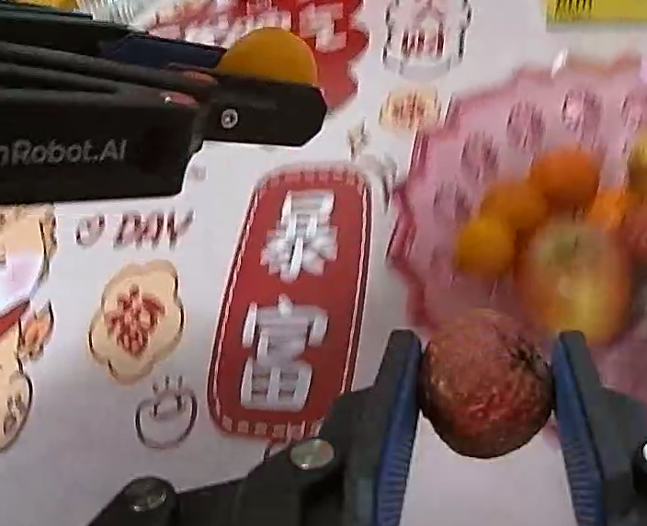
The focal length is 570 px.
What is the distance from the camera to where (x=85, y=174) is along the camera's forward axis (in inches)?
3.48

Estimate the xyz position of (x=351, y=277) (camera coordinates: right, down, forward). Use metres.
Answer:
(0.018, 0.009, 0.360)

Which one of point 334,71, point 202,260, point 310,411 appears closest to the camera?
point 310,411

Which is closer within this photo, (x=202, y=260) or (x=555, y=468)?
(x=555, y=468)

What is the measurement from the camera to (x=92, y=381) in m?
0.364

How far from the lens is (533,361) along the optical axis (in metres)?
0.109

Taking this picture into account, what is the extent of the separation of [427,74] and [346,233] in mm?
182

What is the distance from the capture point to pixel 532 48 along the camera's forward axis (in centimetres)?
45.9

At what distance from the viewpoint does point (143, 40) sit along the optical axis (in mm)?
158

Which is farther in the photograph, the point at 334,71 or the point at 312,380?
the point at 334,71

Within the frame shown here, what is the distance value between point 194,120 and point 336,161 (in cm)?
33.3

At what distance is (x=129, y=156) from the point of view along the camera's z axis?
92 millimetres

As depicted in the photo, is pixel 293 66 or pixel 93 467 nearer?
pixel 293 66

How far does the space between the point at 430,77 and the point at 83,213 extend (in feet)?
1.084

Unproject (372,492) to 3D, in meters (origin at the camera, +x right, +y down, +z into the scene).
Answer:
(0.006, 0.034, 0.079)

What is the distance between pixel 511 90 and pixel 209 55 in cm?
23.3

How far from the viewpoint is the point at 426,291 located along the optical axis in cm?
26.2

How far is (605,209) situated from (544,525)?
6.96 inches

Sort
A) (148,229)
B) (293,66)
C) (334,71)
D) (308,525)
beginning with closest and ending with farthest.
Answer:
(308,525) → (293,66) → (148,229) → (334,71)

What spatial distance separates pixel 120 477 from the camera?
318mm

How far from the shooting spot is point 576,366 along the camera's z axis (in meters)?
0.099

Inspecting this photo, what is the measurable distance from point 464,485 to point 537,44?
1.283 ft

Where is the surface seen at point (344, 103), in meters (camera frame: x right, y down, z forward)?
(0.015, -0.135, 0.467)
